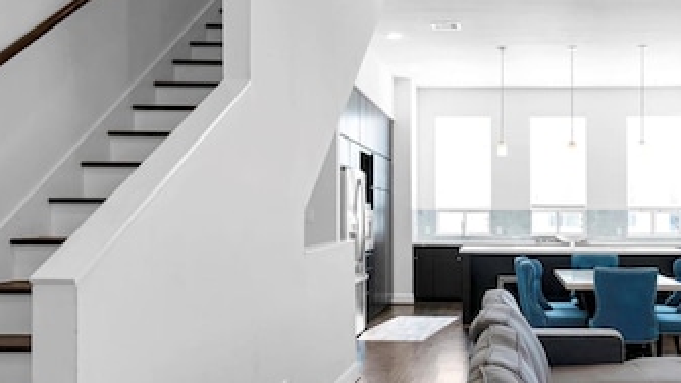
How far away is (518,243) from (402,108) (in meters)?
2.55

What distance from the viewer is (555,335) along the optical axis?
13.7 feet

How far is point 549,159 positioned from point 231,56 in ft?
29.3

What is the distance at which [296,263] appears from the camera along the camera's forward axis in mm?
4333

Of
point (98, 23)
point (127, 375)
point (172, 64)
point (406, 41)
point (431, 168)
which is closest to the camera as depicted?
point (127, 375)

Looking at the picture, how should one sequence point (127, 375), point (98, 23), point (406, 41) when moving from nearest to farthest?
1. point (127, 375)
2. point (98, 23)
3. point (406, 41)

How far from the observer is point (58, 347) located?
207 centimetres

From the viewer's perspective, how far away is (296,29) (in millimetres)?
4449

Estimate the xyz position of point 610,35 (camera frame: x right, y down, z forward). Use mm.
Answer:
(2843, -1631, 8468)

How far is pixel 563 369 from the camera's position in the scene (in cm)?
397

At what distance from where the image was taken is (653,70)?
1035 centimetres

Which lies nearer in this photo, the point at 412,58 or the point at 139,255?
the point at 139,255

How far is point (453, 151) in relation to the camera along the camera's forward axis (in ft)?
39.4

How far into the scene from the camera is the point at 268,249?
3.84 meters

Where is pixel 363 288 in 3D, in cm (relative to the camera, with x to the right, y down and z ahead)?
(25, 105, 851)

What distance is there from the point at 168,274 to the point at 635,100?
10.4m

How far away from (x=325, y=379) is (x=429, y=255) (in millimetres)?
6599

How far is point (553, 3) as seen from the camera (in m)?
7.19

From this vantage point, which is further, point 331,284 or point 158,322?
point 331,284

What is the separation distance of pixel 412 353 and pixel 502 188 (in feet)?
17.5

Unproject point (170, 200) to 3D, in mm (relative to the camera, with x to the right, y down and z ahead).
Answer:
(-575, 33, 2695)

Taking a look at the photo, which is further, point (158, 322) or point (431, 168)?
point (431, 168)

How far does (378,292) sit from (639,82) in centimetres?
482
